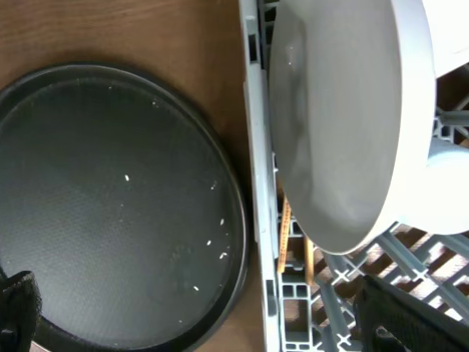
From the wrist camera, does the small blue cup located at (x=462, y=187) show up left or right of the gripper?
right
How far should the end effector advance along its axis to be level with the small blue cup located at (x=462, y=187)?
Estimated 108 mm.
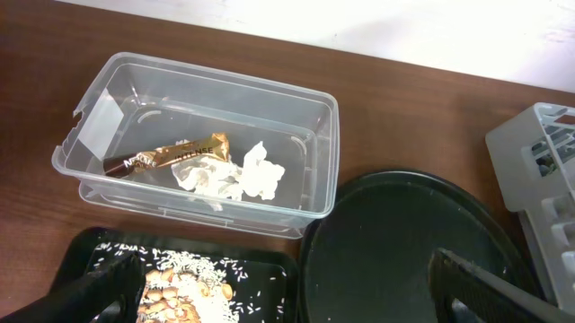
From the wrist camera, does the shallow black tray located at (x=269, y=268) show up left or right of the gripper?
left
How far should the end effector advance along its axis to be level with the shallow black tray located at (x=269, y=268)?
Estimated 218 mm.
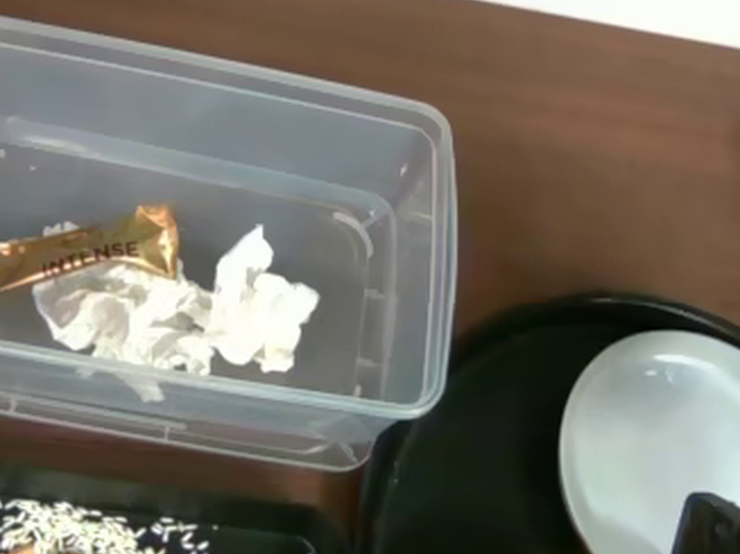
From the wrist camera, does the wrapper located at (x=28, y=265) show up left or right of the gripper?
left
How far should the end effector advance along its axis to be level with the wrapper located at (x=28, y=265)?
Estimated 296 mm.
